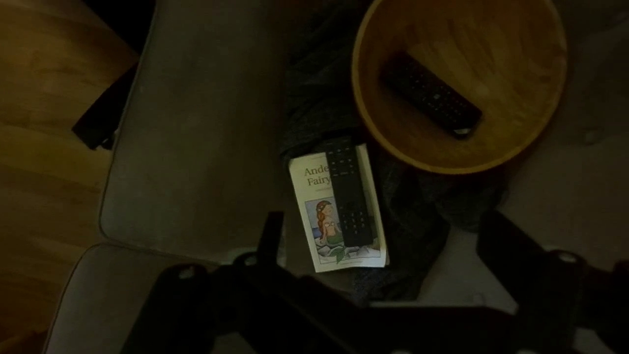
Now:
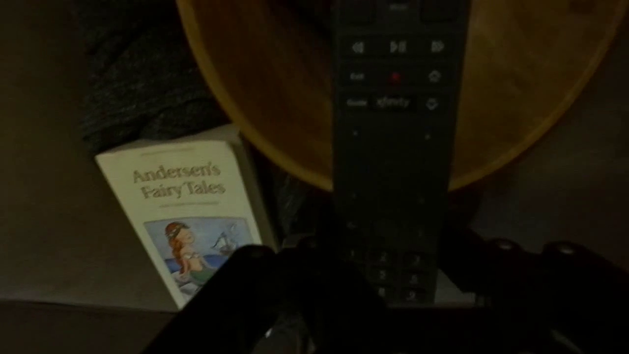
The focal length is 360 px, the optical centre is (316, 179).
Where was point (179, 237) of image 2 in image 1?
[323, 211]
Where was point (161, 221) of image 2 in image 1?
[315, 201]
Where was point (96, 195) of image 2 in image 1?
[276, 190]
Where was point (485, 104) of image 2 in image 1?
[502, 131]
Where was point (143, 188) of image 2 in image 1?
[309, 179]
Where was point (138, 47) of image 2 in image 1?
[319, 105]
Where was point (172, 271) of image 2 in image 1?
[315, 237]
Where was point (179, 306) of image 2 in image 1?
[315, 267]
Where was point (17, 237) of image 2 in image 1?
[231, 213]
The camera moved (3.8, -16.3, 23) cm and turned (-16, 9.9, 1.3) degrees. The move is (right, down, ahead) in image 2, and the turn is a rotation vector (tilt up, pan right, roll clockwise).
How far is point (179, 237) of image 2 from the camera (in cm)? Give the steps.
Same point in image 1: (323, 211)
Lens distortion: small
With the camera's turn undone = (323, 211) rotated by (16, -9.9, -1.3) degrees = (259, 110)
Disparity in y = 110 - 237 = -127 px
Pixels from centre = 110 - 179 = -69 px
Depth = (focal length · move down - pixels from centre · move ahead) / disparity = (360 · (-16.3) - (-69) · 23) / (-127) = (-5868 - (-1587)) / (-127) = -4281 / (-127) = 33.7 cm
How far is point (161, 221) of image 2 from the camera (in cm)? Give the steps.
Same point in image 1: (315, 201)
Lens distortion: small
With the camera's turn undone = (315, 201) rotated by (16, -9.9, -1.3) degrees = (250, 99)
Disparity in y = 99 - 221 = -122 px
Pixels from centre = 99 - 179 = -80 px
Depth = (focal length · move down - pixels from centre · move ahead) / disparity = (360 · (-16.3) - (-80) · 23) / (-122) = (-5868 - (-1840)) / (-122) = -4028 / (-122) = 33.0 cm
